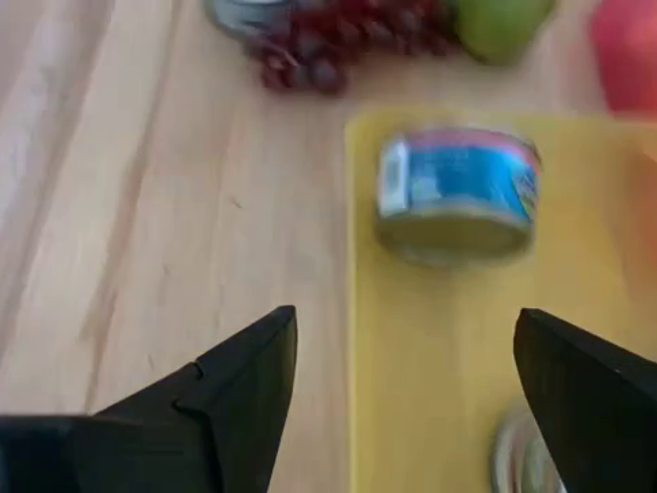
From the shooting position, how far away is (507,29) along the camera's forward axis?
285 mm

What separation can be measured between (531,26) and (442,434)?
26.1cm

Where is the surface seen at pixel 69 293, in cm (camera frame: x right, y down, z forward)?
(-13.9, 2.5, 24.7)

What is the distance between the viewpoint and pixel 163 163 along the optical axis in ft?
0.909

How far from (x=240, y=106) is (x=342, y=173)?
82mm

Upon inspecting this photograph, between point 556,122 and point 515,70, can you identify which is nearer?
point 556,122

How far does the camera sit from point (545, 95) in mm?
309

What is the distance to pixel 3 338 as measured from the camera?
9.36 inches

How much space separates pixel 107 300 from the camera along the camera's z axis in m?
0.246

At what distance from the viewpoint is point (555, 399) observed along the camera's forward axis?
82mm

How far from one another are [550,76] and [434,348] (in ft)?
0.737

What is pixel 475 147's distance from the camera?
190 millimetres

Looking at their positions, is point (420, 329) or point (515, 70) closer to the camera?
point (420, 329)

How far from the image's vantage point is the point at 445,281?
25.3 cm

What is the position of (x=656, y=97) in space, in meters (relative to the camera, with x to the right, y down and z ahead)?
(0.203, -0.092, 0.257)

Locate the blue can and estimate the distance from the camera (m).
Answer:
[455,193], 0.187 m

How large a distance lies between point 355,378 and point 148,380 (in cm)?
10.6

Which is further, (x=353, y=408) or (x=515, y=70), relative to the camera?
(x=515, y=70)
